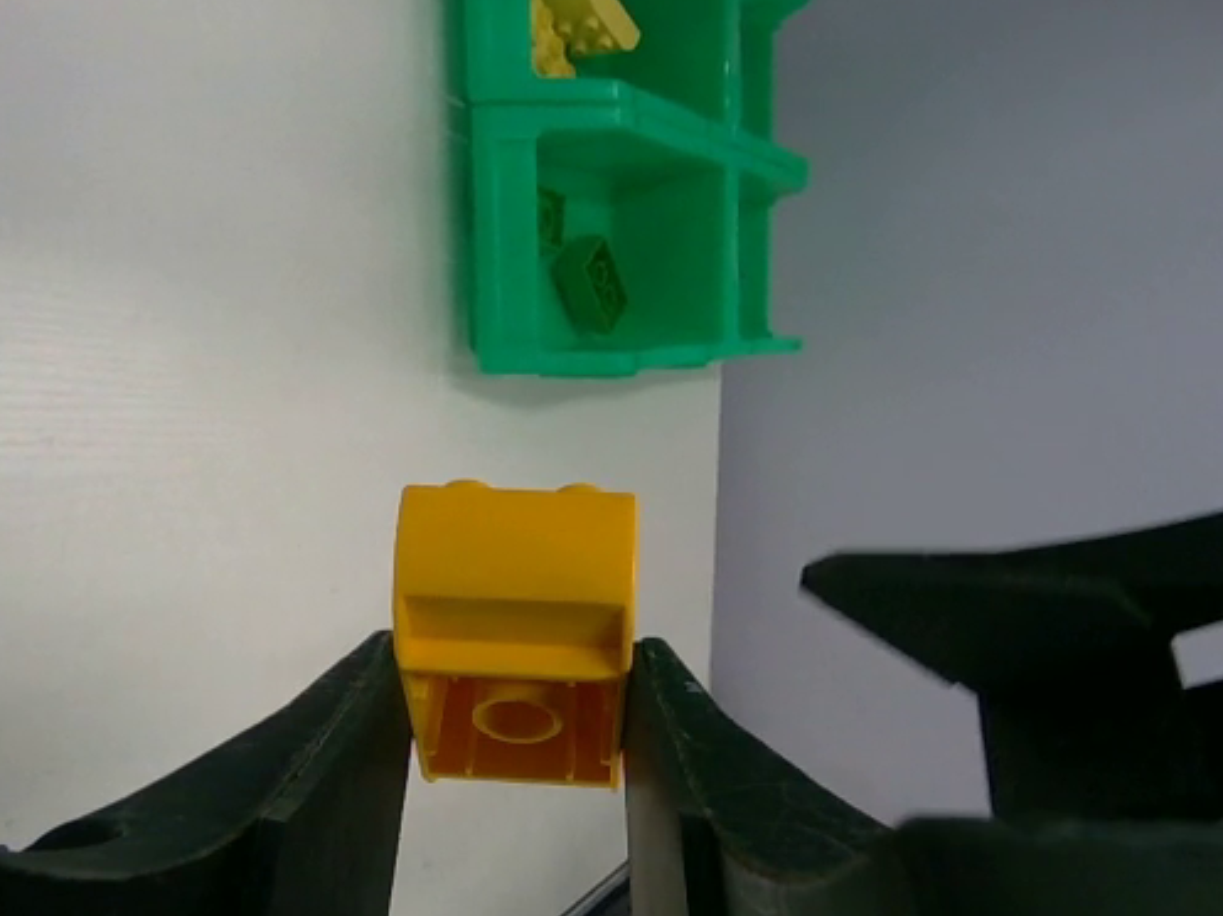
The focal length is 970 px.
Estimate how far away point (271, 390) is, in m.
0.374
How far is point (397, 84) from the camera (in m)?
0.417
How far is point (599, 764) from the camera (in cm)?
14.6
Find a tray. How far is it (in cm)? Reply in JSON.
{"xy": [618, 114], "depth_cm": 43.2}
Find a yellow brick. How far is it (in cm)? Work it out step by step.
Location: (513, 587)
Opposite edges: (394, 628), (632, 638)
Size in pixels = √((632 - 394)² + (638 - 628)²) = 238 px
Physical size ≈ 3.1 cm
Depth = focal length · physical size / size in pixels = 970 · 3.1 / 238 = 12.6 cm
